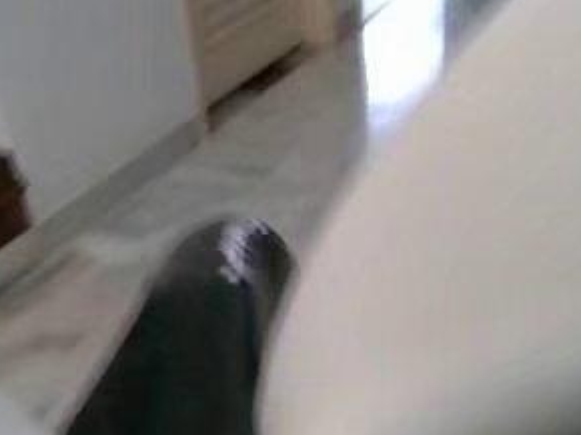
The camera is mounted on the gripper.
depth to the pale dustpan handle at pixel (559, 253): 57 millimetres
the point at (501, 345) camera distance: 59 millimetres
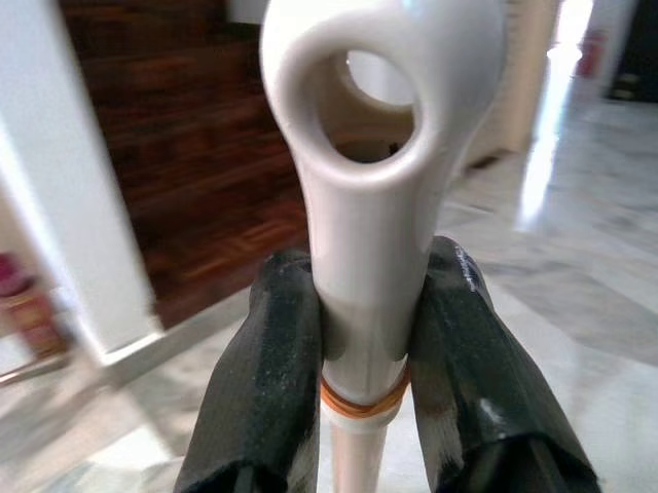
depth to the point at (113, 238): 903 millimetres
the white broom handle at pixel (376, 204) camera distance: 61 millimetres
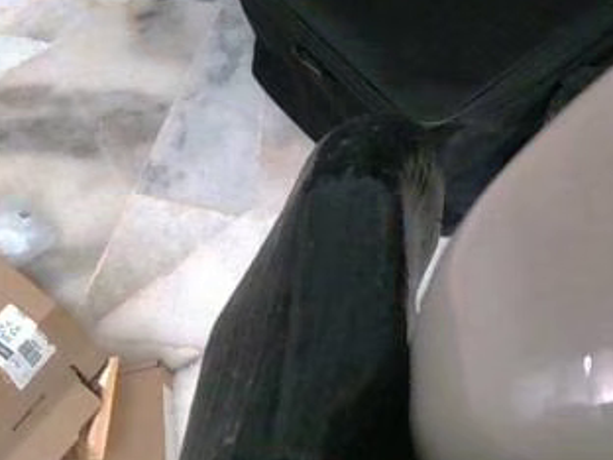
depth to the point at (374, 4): 677 millimetres
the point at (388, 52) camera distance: 651 millimetres
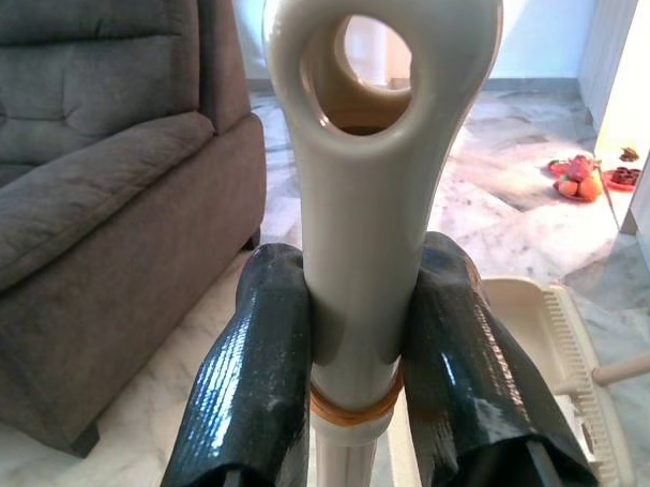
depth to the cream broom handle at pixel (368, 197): 63 millimetres
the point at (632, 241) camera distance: 1321 millimetres
